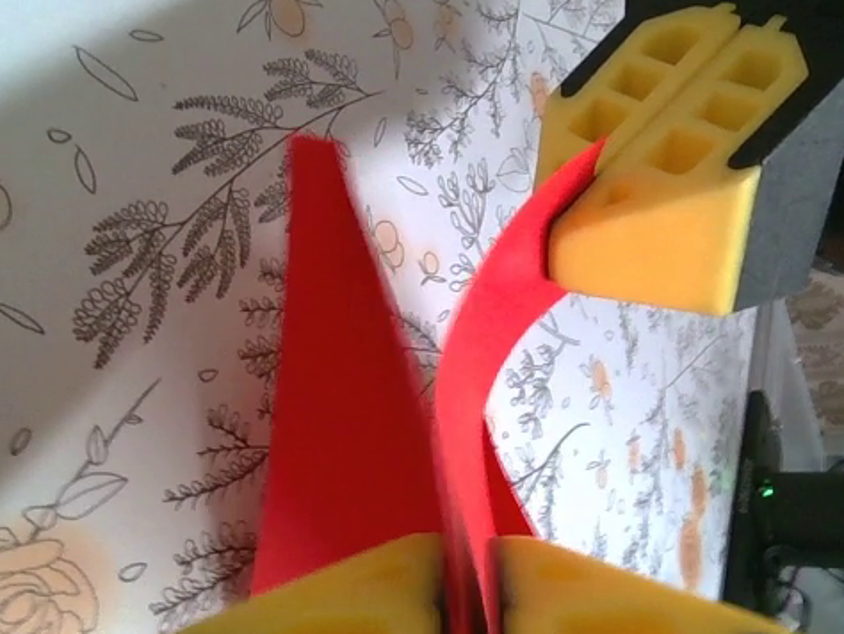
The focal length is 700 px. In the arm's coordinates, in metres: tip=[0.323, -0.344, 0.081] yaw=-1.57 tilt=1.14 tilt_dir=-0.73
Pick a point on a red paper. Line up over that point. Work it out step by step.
Red paper: at (360, 479)
Where the gripper would land: (191, 557)
Error right in the image ≈ 0.034 m
Error up in the image ≈ 0.015 m
Image right, in the arm's axes = (cos(yaw), sin(yaw)) = (cos(-1.57), sin(-1.57)) = (0.001, -1.000)
Image up, in the arm's axes = (-sin(yaw), cos(yaw)) = (1.000, 0.001)
Move = error right · image right + error up · image up = 0.034 · (0.001, -1.000) + 0.015 · (1.000, 0.001) = (0.015, -0.034) m
New position = tip + move = (0.323, -0.344) + (0.015, -0.034) = (0.338, -0.378) m
Distance to move = √(0.015² + (-0.034)²) = 0.037 m
Lined up to begin with (within 0.02 m)? 0.037 ≥ 0.02, so no
